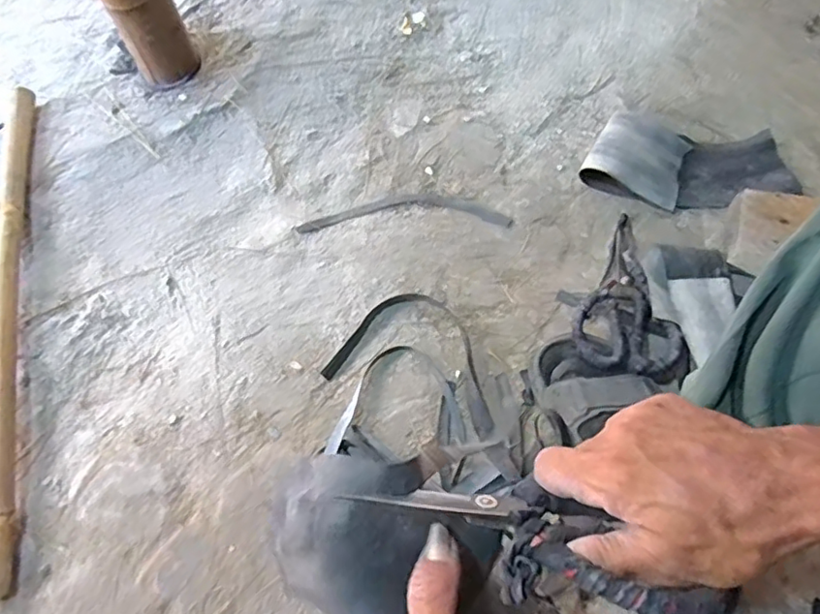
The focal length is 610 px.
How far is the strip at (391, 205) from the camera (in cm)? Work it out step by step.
Edges: (295, 227), (513, 220)
Actual span ~ 27.5 cm
Span in the image = sqrt((513 - 295)**2 + (227 - 220)**2) = 218 px
Distance = focal length * actual span / span in the image = 610 * 27.5 / 218 = 76.9 cm
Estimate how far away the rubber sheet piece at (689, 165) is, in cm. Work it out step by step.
Edges: (582, 162), (802, 189)
Actual span ~ 26.8 cm
Span in the image = sqrt((802 - 582)**2 + (189 - 162)**2) = 222 px
Distance = focal length * actual span / span in the image = 610 * 26.8 / 222 = 73.6 cm
